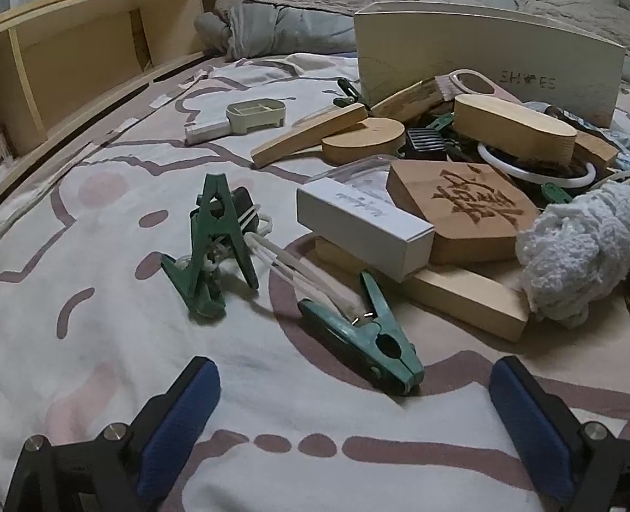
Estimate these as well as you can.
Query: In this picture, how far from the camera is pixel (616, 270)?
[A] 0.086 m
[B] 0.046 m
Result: [A] 0.086 m
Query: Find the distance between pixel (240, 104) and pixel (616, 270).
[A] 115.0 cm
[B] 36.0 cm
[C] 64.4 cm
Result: [B] 36.0 cm
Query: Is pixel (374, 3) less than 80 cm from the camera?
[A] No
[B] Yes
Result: [B] Yes
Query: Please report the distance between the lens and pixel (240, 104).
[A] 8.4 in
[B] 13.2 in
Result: [B] 13.2 in
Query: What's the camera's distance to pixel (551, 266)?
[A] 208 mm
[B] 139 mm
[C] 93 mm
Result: [C] 93 mm
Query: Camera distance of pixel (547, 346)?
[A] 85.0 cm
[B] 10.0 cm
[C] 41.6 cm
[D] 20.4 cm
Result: [B] 10.0 cm
